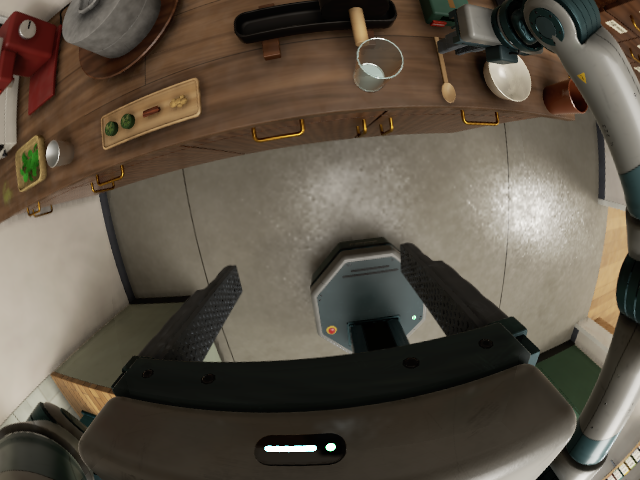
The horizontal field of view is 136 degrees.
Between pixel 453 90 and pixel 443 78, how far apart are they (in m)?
0.030

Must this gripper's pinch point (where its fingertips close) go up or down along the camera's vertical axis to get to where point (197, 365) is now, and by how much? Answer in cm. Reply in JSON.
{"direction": "down", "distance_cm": 1.8}

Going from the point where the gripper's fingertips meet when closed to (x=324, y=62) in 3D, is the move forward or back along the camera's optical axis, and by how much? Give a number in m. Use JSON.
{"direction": "forward", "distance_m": 0.201}

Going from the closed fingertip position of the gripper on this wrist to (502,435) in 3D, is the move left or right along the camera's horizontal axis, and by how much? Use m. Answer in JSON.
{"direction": "right", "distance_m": 0.038}

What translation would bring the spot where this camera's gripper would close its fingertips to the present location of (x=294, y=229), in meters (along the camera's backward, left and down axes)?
(-1.155, 0.129, -0.076)

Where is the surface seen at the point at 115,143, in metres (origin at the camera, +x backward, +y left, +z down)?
(-0.427, 0.432, -0.204)

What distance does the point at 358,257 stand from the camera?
1.132 m

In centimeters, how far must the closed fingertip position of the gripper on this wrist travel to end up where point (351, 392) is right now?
14.9

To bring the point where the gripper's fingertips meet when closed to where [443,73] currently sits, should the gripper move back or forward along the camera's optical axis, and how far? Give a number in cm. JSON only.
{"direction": "forward", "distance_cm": 19.4}

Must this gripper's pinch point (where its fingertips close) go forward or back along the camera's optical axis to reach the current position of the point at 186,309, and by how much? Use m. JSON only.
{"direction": "back", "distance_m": 0.071}

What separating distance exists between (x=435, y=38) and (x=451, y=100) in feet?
0.435

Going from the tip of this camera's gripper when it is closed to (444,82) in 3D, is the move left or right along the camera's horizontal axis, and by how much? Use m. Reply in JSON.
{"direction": "right", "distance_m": 0.234}

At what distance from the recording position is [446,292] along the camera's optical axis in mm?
120

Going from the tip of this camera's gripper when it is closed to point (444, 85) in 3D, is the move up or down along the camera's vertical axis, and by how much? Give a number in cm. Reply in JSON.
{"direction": "up", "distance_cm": 31.1}

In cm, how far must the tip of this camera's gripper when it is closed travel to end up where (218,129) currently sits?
37.3

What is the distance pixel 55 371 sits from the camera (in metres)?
0.697

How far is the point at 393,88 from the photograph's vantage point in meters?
0.420

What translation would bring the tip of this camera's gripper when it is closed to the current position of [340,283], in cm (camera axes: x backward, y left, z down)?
(-95.3, -9.0, 16.7)

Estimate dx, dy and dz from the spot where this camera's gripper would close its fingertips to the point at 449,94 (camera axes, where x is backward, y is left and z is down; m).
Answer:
(-0.210, -0.246, -0.298)
